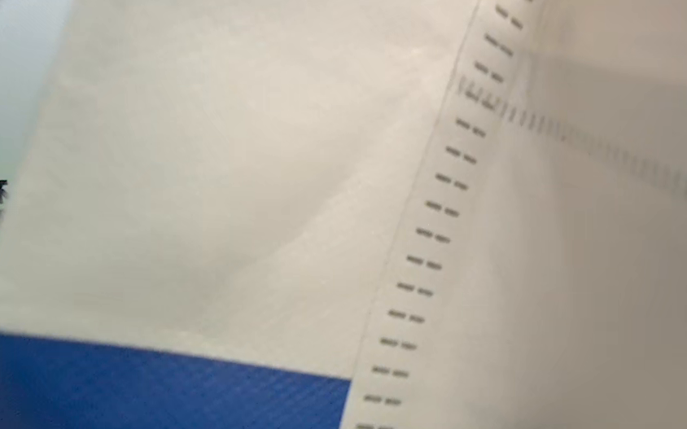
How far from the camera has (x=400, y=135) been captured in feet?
0.268

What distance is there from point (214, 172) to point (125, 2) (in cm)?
1.8

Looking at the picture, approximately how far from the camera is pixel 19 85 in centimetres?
34.6

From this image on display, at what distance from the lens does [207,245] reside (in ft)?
0.251

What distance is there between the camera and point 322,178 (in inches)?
3.14

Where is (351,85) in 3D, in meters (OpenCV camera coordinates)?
(0.002, -0.016, 0.075)

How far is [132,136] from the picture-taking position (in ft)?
0.223

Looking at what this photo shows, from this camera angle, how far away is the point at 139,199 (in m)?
0.071

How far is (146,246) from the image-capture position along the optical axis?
73mm

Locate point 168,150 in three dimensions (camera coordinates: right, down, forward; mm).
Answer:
(-18, -7, 69)

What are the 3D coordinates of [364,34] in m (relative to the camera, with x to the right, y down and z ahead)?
(0.004, -0.022, 0.073)

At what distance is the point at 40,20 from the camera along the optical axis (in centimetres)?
33.7

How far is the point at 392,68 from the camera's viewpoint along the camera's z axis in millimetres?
77
